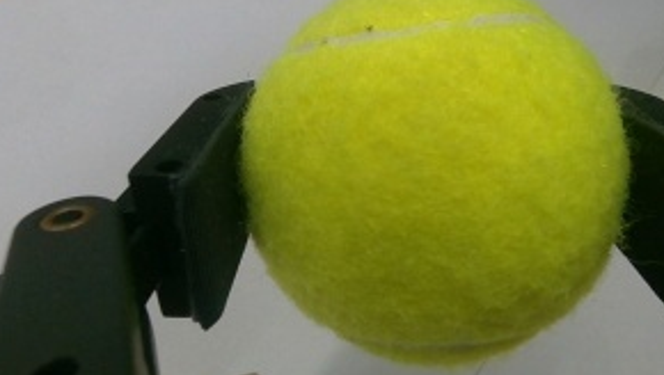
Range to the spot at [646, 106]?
roughly 0.083 m
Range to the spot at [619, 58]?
roughly 0.250 m
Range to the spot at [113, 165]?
roughly 0.224 m
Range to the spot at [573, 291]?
roughly 0.073 m
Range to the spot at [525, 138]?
roughly 0.065 m
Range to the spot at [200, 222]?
roughly 0.079 m
